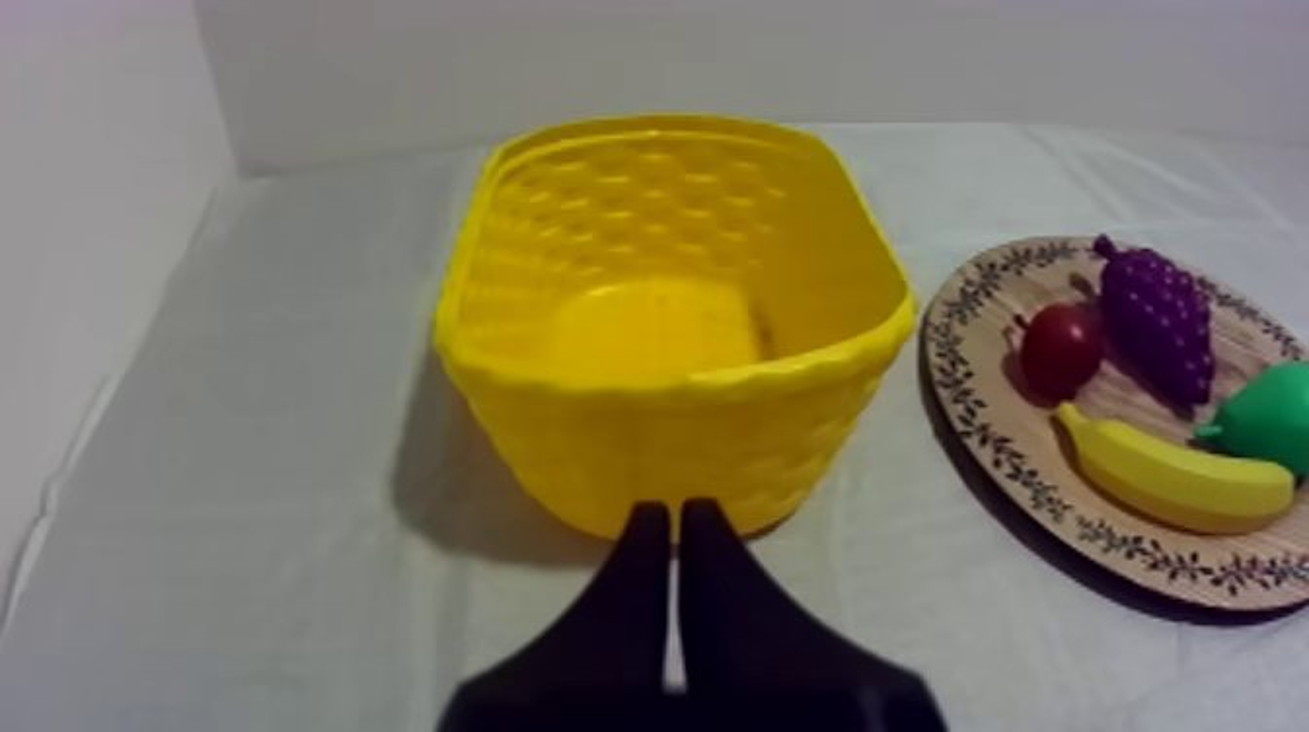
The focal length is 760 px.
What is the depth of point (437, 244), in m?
0.535
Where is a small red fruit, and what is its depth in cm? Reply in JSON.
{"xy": [1060, 355], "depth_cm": 37.3}
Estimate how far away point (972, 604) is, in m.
0.303
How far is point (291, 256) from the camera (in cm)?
53.4
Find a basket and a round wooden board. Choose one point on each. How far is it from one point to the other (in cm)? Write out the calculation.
Basket: pixel (674, 314), depth ≈ 46.0 cm
Round wooden board: pixel (1234, 573), depth ≈ 28.4 cm
Gap across the image ≈ 31.0 cm
Depth gap = 46.0 − 28.4 = 17.6 cm
Straight-line distance = √(gap across the image² + depth gap²) = √(31.0² + 17.6²) = 35.6 cm
